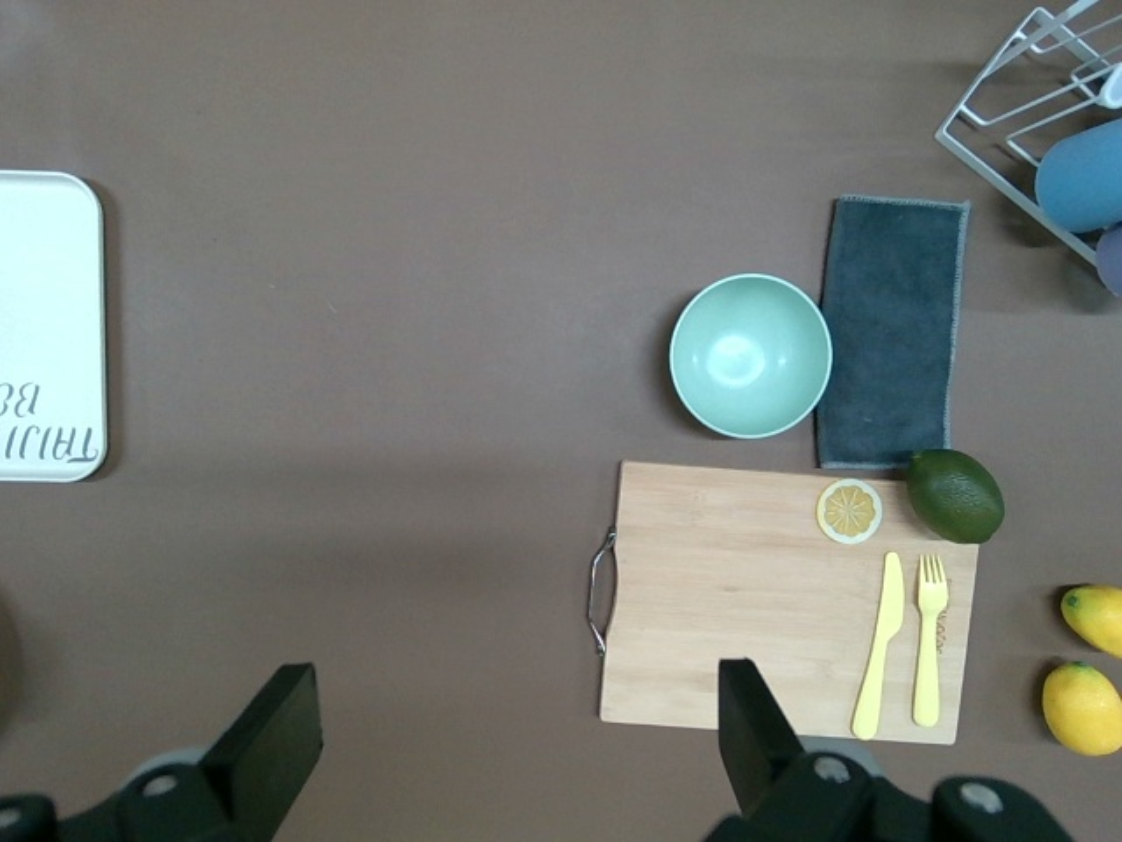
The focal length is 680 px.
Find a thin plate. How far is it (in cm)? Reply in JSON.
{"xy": [53, 279], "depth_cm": 58.0}
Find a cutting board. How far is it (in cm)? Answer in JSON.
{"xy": [730, 570], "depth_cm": 59.8}
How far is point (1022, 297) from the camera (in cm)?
59.7
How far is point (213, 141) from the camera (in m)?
0.577
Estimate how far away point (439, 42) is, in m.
0.575
